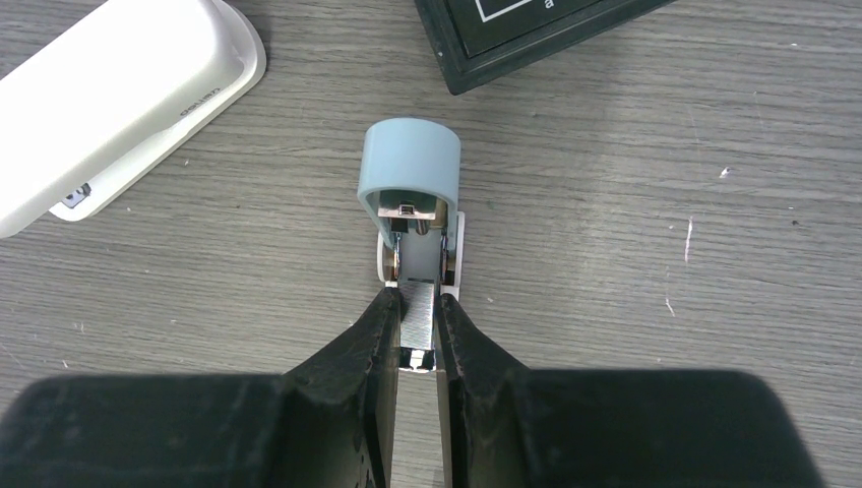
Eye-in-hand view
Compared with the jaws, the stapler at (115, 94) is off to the left.
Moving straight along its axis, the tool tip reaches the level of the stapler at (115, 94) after 26 millimetres.
